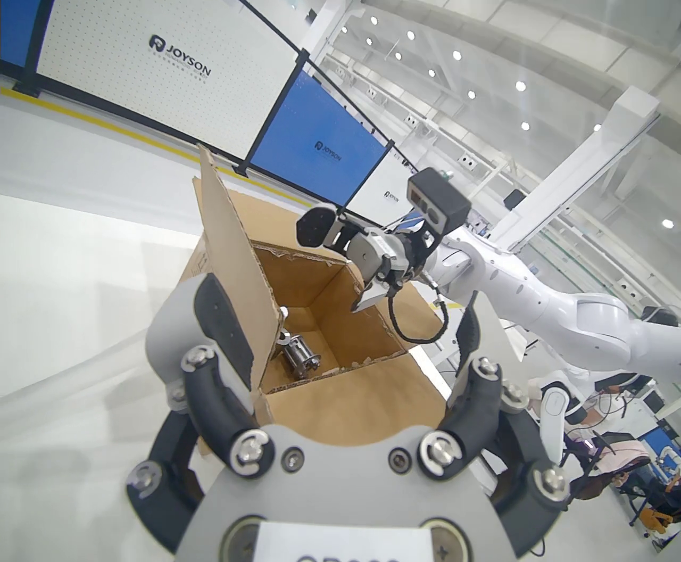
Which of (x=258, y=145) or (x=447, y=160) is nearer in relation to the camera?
(x=258, y=145)

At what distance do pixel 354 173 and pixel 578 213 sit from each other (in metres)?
5.70

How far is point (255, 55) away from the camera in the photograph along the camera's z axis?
1.81 meters

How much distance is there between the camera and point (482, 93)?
582.0 cm

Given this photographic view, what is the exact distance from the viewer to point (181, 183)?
1.73 meters

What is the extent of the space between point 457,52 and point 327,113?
567.2cm

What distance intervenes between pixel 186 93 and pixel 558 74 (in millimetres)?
7191

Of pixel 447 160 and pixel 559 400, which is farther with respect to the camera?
pixel 447 160

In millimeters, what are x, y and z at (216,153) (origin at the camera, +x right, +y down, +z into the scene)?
(-1159, -1139, 2207)

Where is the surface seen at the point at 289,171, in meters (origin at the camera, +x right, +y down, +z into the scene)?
(-0.610, -1.167, 2.673)

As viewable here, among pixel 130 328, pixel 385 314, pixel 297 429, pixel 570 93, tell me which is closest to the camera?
pixel 297 429

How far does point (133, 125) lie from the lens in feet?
5.80

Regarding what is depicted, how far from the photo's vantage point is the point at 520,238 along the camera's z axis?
5.36 metres

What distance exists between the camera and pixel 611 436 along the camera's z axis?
1.85m

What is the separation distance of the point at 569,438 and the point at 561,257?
539.2 cm

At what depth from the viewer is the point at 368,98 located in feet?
19.91

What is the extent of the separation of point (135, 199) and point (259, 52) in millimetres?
1440

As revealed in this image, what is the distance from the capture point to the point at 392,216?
4147 millimetres

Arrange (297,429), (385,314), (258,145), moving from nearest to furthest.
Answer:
(297,429)
(385,314)
(258,145)

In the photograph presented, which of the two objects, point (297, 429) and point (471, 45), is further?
point (471, 45)

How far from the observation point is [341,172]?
9.813ft

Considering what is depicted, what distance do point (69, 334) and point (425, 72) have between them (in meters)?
8.35

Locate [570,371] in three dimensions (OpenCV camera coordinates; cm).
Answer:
(135.4, 55.0, 146.3)
